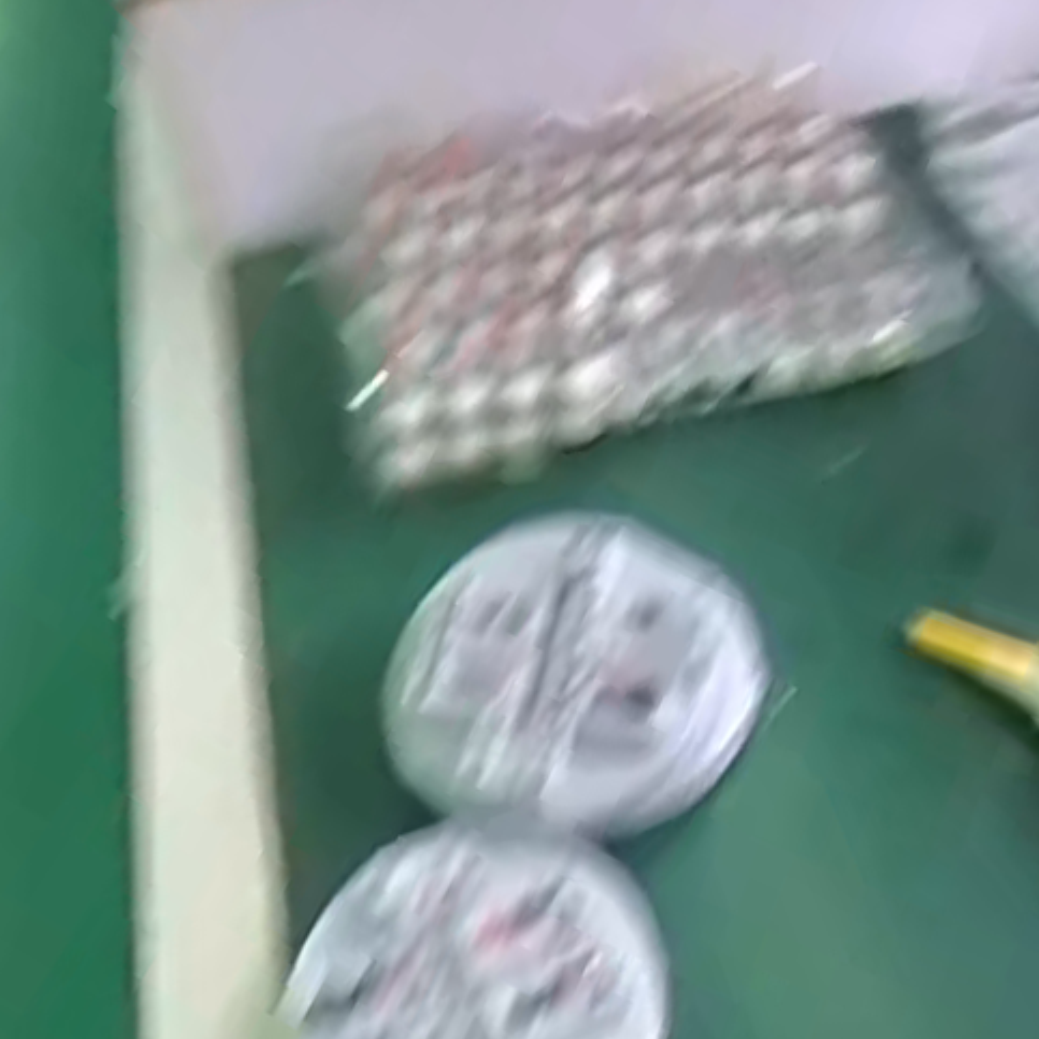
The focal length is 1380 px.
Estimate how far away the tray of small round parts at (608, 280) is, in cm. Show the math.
Endpoints: (353, 436), (971, 263)
Real span ~ 28.0 cm
Span in the image = sqrt((971 - 353)**2 + (436 - 263)**2) = 642 px
Depth = focal length * real span / span in the image = 1380 * 28.0 / 642 = 60.2 cm
